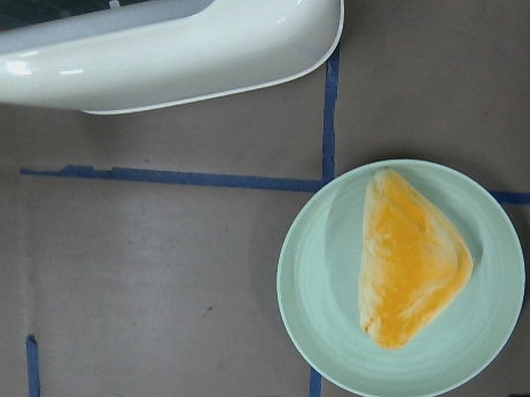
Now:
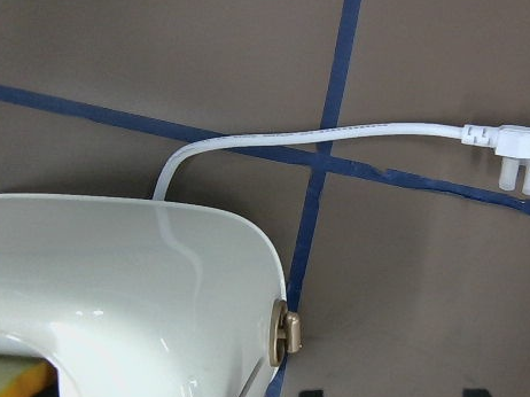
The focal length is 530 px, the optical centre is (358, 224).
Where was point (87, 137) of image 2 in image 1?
out of view
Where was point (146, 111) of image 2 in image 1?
out of view
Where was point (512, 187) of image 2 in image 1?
out of view
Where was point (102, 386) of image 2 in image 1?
out of view
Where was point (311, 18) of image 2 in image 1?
out of view
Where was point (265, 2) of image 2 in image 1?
out of view
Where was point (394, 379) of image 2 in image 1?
[434, 62]
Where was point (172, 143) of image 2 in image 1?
out of view
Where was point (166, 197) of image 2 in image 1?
out of view
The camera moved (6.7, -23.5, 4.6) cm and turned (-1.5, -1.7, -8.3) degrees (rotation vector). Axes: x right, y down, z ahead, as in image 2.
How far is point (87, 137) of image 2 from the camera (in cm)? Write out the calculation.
Match in image 1: out of view, so can't triangulate
Estimated depth ~ 34.1 cm
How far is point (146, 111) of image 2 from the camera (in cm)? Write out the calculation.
Match in image 1: out of view, so can't triangulate
Estimated depth ~ 33.6 cm
